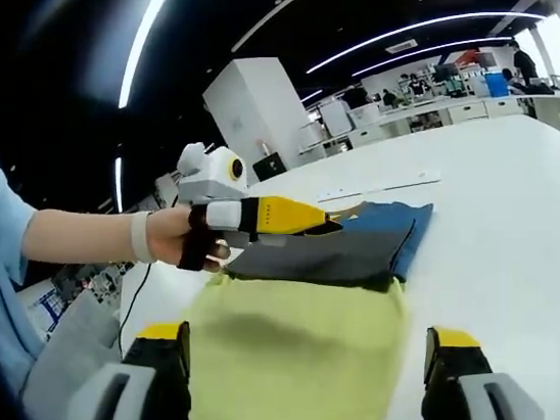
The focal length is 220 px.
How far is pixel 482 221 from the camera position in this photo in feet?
0.546

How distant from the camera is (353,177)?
567mm

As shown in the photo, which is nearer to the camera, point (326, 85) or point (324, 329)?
point (324, 329)

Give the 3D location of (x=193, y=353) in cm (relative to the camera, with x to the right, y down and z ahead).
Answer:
(-11.8, 17.9, 21.7)

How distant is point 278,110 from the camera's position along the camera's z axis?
2933 millimetres

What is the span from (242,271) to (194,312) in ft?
0.366

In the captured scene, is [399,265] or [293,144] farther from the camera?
[293,144]

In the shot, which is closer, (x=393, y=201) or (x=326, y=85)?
(x=393, y=201)

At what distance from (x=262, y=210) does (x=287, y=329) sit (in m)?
0.128

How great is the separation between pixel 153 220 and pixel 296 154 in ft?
9.596

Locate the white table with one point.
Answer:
(518, 210)

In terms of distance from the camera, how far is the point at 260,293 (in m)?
0.278

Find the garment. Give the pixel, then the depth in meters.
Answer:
(324,301), 0.205 meters

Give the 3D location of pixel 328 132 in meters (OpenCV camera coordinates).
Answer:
(0.572, -0.961, 2.479)

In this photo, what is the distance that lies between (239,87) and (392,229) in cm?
314.6

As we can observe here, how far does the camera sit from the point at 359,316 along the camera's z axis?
165 mm

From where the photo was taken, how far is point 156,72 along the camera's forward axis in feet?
7.240

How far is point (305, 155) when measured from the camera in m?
2.972

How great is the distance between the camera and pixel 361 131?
211.2 cm
